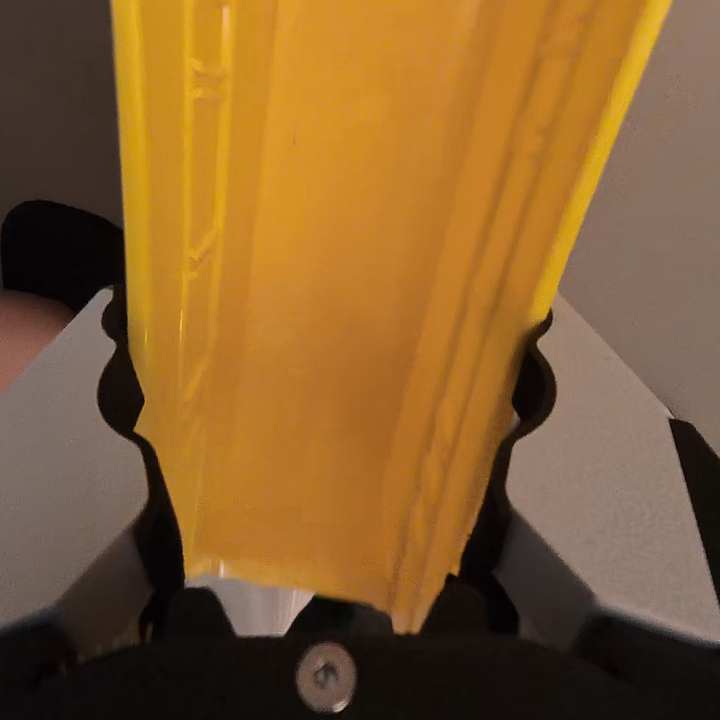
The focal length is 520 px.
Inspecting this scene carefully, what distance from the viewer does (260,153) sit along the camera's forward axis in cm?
18.8

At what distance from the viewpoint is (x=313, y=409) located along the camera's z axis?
25.3cm

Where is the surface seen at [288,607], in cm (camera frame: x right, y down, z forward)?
(-9.3, 30.6, 68.0)

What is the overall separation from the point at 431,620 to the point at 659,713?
0.02 m

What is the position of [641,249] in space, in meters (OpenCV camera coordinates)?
(0.212, -0.087, 0.400)

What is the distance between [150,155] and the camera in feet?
0.34

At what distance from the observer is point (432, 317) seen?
20.7cm

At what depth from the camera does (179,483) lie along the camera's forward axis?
0.582ft

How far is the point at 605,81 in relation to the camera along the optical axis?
97 millimetres

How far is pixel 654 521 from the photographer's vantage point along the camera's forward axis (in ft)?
0.24

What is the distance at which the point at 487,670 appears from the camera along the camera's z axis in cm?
5.4

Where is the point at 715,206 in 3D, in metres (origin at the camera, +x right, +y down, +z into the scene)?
(0.252, -0.113, 0.376)

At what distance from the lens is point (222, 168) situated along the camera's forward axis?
0.15 metres
